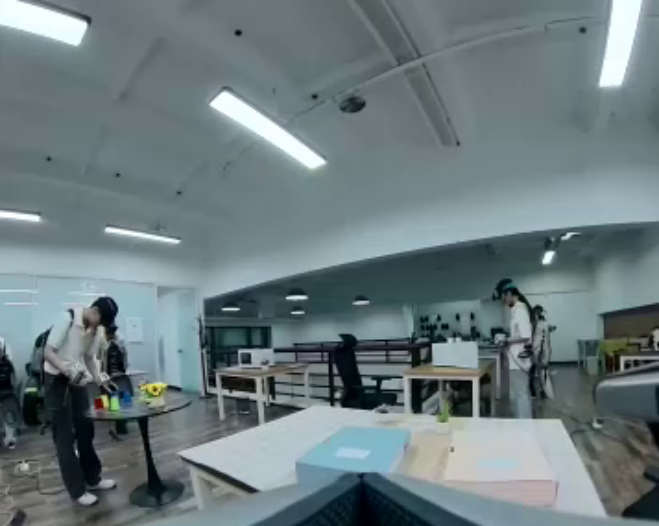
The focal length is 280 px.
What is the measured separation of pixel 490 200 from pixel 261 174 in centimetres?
323.2

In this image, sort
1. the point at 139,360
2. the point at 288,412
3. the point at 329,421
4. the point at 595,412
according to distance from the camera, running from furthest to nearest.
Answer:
the point at 139,360
the point at 288,412
the point at 595,412
the point at 329,421

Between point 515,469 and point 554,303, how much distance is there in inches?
245.92

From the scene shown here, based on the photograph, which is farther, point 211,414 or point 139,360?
point 139,360

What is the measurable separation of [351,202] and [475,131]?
5.929 ft

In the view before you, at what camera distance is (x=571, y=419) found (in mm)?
2163

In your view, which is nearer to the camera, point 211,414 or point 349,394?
point 349,394

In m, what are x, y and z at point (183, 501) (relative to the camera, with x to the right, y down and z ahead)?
(-1.092, 1.590, 1.393)

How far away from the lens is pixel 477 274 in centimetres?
515.5

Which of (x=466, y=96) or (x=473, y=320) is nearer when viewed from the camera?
(x=466, y=96)

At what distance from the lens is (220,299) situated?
5786 mm

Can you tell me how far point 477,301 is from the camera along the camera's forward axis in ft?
16.63

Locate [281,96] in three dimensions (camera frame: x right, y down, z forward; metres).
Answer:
(-0.526, -1.812, 2.959)

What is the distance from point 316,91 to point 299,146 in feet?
2.98

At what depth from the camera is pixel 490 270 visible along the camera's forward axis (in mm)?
5050

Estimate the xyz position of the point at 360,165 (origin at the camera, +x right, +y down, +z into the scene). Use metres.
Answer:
(0.421, -1.385, 3.952)

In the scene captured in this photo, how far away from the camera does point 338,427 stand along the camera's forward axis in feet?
3.29

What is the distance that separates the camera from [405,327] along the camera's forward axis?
5.33m

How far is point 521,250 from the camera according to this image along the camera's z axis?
5.42 m

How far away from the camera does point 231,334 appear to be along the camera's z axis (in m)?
5.73

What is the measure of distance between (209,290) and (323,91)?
4.46 m

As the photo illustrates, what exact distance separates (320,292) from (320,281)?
234 millimetres

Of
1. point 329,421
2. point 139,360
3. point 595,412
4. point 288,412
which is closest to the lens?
point 329,421
